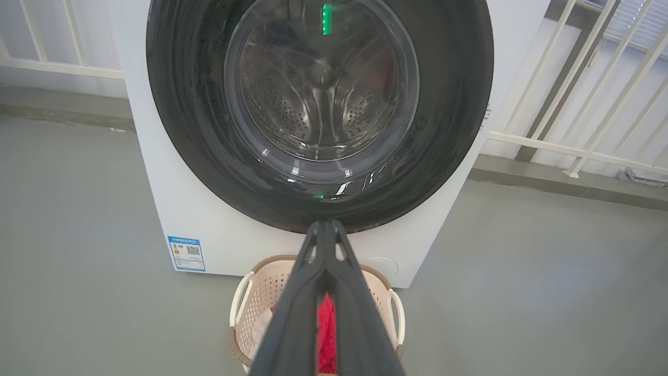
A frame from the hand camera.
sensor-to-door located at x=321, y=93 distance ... 0.394 metres.
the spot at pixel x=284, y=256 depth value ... 0.496 metres.
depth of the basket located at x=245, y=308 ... 0.417 metres.
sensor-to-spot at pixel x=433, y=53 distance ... 0.316 metres.
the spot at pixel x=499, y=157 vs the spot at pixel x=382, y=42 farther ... The spot at pixel x=499, y=157.
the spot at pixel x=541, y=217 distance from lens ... 1.030 metres.
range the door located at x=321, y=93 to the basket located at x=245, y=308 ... 0.371 metres.
